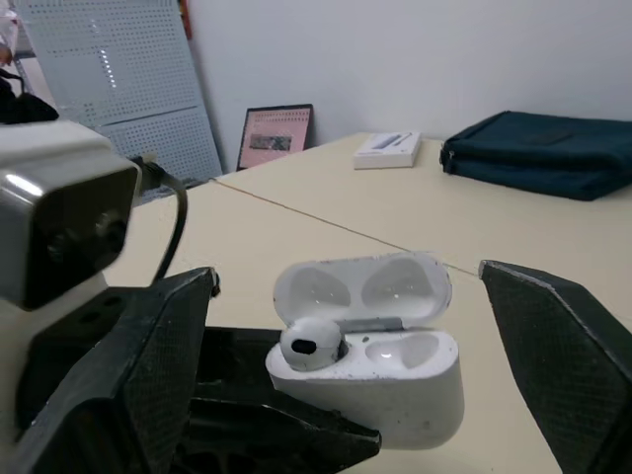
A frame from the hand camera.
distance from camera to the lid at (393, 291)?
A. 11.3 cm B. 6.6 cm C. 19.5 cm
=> A
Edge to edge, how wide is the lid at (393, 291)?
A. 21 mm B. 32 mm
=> A
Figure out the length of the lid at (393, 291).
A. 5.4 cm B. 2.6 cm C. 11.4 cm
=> A
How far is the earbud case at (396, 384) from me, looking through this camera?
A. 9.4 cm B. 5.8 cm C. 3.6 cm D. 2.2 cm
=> A
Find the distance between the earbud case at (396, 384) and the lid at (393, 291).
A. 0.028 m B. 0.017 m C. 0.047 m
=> A
